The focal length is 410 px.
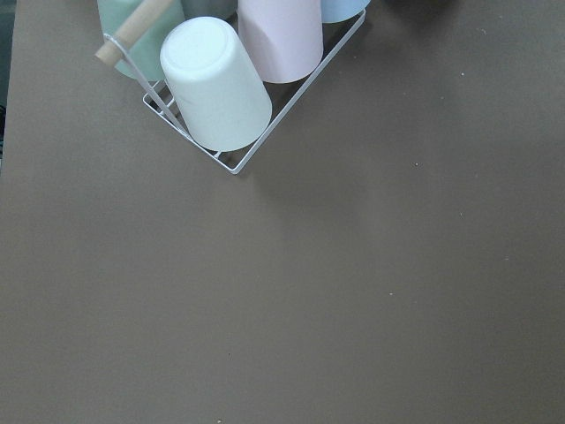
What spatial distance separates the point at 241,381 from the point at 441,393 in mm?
190

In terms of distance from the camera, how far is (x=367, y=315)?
0.401m

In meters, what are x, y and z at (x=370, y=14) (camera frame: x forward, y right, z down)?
(0.457, 0.097, -0.223)

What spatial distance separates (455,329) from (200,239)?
0.267m

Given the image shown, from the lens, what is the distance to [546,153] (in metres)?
0.414

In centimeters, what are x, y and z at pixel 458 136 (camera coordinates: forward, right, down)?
(42.4, 18.2, -8.1)

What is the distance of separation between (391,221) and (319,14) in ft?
0.671

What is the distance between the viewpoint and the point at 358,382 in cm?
39.1

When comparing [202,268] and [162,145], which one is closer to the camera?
[202,268]

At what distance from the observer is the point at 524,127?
1.379ft

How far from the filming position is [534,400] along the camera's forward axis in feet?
1.233

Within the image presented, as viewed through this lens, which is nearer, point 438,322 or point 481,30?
point 438,322

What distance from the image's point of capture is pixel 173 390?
1.326 feet

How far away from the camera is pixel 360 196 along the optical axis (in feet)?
1.385

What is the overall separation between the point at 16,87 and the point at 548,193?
595mm

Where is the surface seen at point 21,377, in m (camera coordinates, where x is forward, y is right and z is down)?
(0.419, -0.268, 0.168)

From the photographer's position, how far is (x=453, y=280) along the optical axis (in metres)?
0.400

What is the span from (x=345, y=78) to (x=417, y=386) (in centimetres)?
32.1

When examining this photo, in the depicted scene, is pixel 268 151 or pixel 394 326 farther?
pixel 268 151

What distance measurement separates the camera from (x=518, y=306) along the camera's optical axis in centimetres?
39.1

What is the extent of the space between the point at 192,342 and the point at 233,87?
0.254 m
